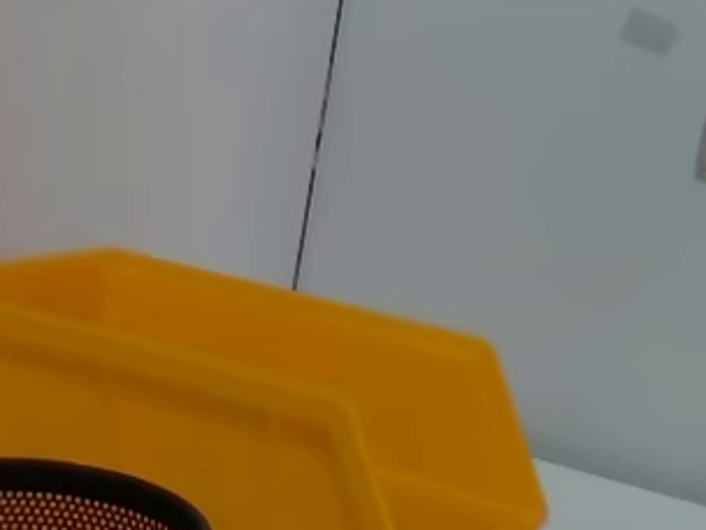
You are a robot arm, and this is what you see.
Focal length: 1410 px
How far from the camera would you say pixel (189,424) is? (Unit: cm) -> ~45.5cm
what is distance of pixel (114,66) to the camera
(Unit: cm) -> ~68.6cm
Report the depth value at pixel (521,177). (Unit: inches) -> ~34.2in
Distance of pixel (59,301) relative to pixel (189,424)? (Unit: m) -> ~0.150m
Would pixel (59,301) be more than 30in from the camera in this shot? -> no
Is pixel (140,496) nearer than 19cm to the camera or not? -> no
